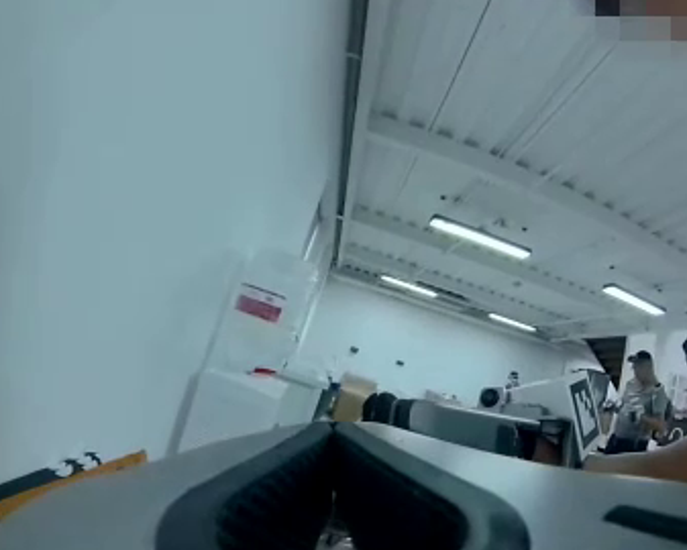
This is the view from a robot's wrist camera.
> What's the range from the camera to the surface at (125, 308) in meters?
0.52m
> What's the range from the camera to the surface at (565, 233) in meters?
2.77m
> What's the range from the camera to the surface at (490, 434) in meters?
0.17m
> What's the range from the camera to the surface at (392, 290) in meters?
5.07m
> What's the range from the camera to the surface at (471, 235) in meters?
2.85m
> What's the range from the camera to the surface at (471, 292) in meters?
4.75m
